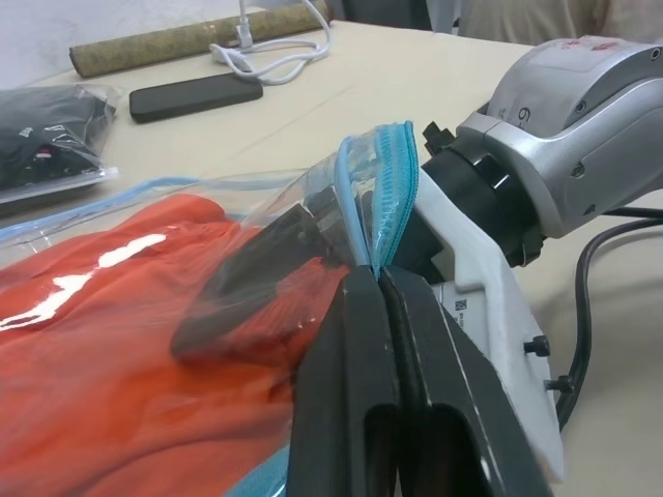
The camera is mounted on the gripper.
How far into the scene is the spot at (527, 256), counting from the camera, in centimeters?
I'd say 17.2 cm.

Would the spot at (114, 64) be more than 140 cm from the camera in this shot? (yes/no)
No.

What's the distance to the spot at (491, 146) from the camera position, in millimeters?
Roughly 157 mm.

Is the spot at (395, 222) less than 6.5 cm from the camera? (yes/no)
No.

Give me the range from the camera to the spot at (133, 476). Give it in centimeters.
Maybe 14.8 cm.

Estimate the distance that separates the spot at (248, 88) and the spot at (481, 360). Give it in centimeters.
It comes to 49.6 cm.

